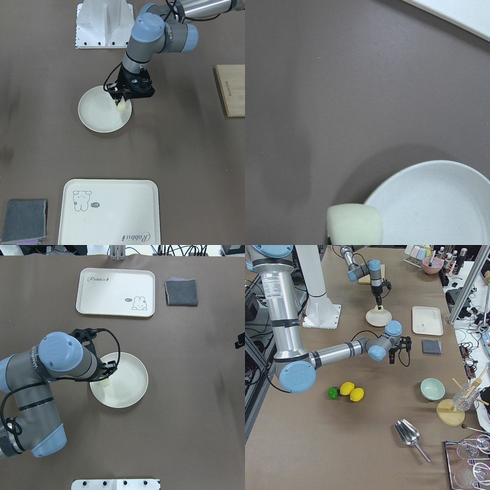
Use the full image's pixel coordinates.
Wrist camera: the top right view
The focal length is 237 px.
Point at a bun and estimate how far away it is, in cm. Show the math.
Pixel: (354, 223)
Opposite edges: (327, 224), (381, 224)
Apparent size = 381 − 327 = 54 px
Actual size ≈ 3.2 cm
Depth = focal length × actual size / apparent size = 237 × 3.2 / 54 = 14.0 cm
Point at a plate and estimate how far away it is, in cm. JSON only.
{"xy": [438, 204], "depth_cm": 25.5}
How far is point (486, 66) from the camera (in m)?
0.286
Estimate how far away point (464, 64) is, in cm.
27.8
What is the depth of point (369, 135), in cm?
24.3
